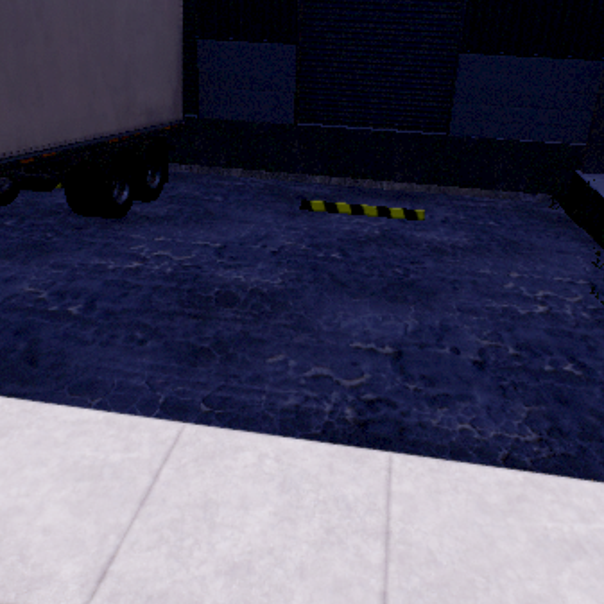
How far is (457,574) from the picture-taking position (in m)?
2.79

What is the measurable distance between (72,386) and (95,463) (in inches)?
67.0

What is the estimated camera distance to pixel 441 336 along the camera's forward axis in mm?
5952

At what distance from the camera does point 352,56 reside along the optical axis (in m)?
10.5

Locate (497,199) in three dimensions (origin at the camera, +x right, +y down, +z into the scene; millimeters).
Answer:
(4047, -2151, 11627)

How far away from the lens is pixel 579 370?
5447 millimetres

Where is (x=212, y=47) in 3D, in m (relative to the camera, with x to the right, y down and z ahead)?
(-1.72, -4.93, 10.62)

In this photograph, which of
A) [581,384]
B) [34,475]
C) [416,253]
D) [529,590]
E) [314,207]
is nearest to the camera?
[529,590]

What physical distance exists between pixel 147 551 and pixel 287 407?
6.49 feet

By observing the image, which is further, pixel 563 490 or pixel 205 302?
pixel 205 302

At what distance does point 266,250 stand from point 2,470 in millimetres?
5258

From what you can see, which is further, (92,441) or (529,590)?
(92,441)

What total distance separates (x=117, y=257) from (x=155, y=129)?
3219mm

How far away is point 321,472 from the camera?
331 cm

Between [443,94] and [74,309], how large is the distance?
25.7 ft

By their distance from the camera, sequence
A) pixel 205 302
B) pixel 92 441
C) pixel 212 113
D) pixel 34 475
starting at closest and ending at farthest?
pixel 34 475 < pixel 92 441 < pixel 205 302 < pixel 212 113

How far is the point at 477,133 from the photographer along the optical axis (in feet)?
34.6

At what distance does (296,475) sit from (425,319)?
3.39m

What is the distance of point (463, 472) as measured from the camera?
3.35m

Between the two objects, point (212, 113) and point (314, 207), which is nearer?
point (314, 207)

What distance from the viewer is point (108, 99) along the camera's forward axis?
8.08m

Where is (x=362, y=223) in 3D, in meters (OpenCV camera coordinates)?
(1.04, -1.37, 9.59)

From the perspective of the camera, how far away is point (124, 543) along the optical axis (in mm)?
2875
